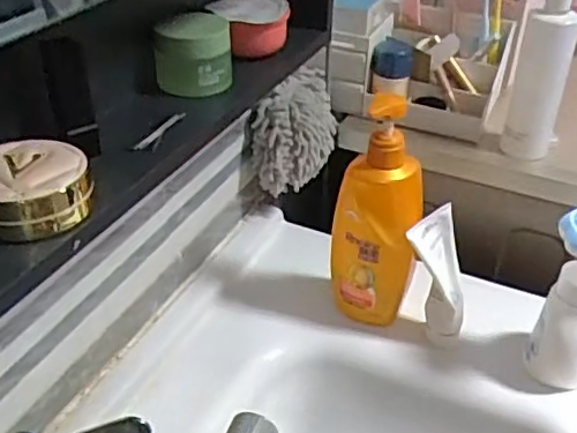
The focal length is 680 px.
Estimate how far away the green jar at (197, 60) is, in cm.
57.6
